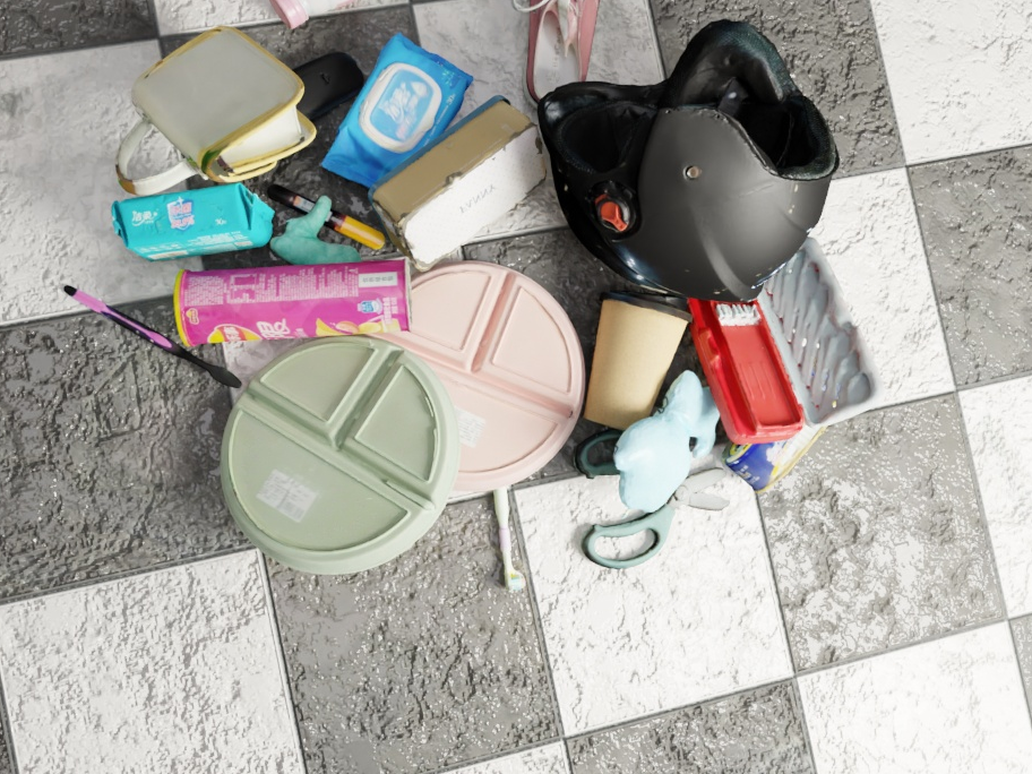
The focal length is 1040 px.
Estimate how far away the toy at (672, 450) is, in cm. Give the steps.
Edges: (713, 400), (619, 495)
True size parallel to the image plane ≈ 12.9 cm
Size in the image = √((713 − 619)² + (495 − 400)²) = 134 px
Distance = focal length × true size / size in the image = 1040 × 12.9 / 134 = 100.1 cm
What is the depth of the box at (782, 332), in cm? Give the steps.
Edges: (796, 252), (858, 413)
True size parallel to the image plane ≈ 16.9 cm
Size in the image = √((858 − 796)² + (413 − 252)²) = 173 px
Distance = focal length × true size / size in the image = 1040 × 16.9 / 173 = 101.6 cm
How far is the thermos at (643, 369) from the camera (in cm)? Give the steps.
Edges: (644, 293), (621, 429)
True size parallel to the image plane ≈ 13.6 cm
Size in the image = √((644 − 621)² + (429 − 293)²) = 138 px
Distance = focal length × true size / size in the image = 1040 × 13.6 / 138 = 102.5 cm
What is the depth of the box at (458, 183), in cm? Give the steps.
Edges: (391, 238), (537, 126)
True size parallel to the image plane ≈ 17.7 cm
Size in the image = √((537 − 391)² + (238 − 126)²) = 184 px
Distance = focal length × true size / size in the image = 1040 × 17.7 / 184 = 100.0 cm
